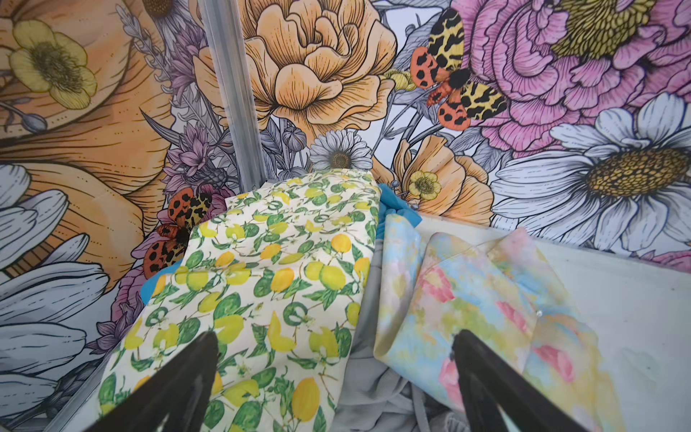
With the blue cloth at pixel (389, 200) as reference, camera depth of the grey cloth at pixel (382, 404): closer.
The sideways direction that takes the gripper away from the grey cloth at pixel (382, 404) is left.
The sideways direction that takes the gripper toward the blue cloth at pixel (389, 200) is right.
